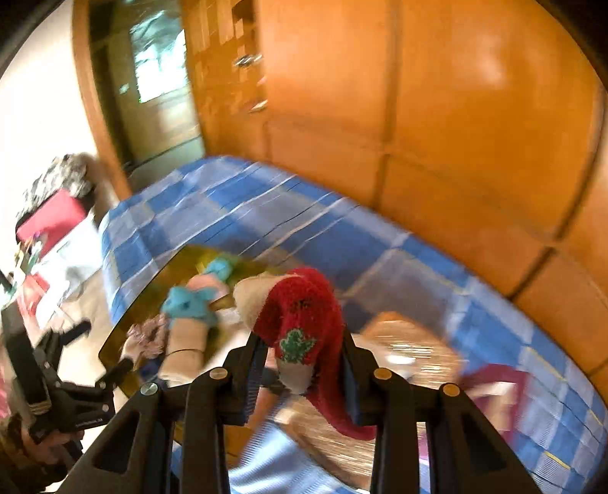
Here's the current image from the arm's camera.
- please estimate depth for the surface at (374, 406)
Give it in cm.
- Approximately 6.6 centimeters.
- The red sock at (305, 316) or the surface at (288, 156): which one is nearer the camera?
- the red sock at (305, 316)
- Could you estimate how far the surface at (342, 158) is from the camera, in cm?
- About 52.2 centimeters from the camera.
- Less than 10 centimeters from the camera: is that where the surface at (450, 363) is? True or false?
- false
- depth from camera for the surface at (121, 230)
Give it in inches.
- 21.1 inches or so.
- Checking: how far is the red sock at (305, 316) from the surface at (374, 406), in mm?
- My estimate is 45 millimeters.
